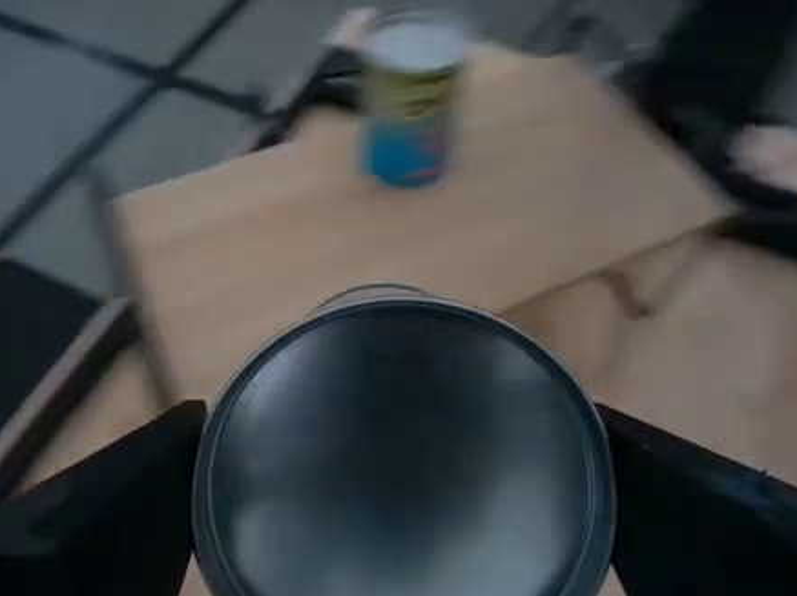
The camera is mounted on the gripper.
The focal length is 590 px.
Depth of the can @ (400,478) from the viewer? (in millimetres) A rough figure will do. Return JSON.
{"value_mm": 94}
